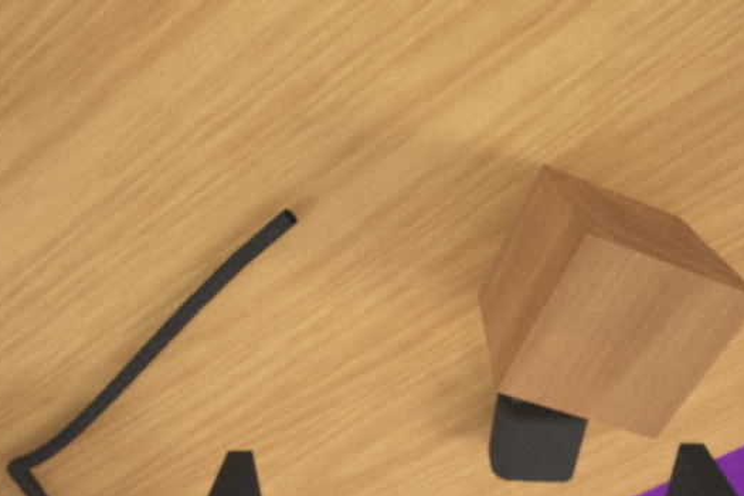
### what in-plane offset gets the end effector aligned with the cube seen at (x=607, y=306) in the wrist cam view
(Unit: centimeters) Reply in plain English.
4.3 centimeters right and 2.1 centimeters up to line up with the cube seen at (x=607, y=306).

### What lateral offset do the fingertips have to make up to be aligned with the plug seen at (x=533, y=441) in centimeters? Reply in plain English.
3.5 centimeters right or so.

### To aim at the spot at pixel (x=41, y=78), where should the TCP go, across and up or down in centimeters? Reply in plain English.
13.5 centimeters left and 7.6 centimeters up.

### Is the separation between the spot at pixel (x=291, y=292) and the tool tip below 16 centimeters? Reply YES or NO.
YES

